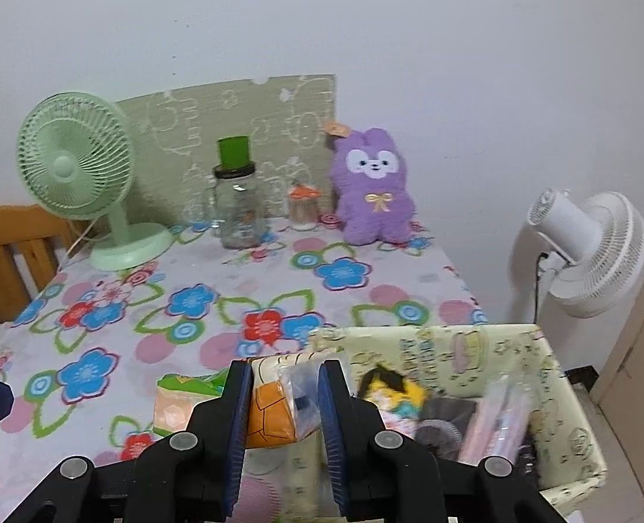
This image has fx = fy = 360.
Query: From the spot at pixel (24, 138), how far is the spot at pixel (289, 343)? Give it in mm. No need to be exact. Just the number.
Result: 516
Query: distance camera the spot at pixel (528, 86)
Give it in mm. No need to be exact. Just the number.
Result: 634
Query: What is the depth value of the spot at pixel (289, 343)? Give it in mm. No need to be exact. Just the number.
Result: 406
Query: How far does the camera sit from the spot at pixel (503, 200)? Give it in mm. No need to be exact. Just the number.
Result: 761
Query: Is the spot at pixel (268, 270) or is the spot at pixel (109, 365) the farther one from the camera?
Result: spot at pixel (268, 270)
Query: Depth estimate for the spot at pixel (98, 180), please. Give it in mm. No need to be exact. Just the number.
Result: 461
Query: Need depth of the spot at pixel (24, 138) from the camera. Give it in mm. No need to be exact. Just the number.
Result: 399
